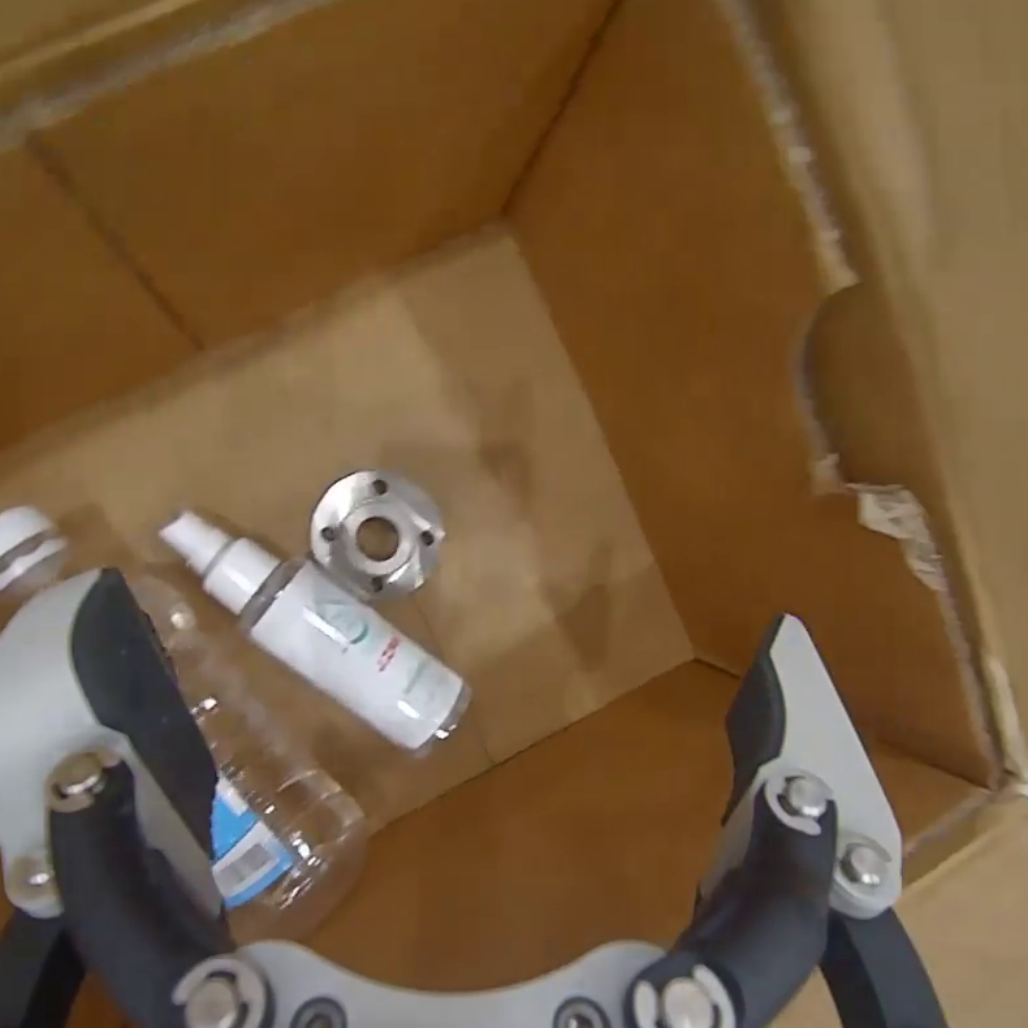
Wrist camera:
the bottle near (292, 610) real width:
3.6 centimetres
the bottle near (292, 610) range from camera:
23.7 centimetres
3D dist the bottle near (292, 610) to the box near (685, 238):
18.1 centimetres
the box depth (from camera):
17.9 centimetres
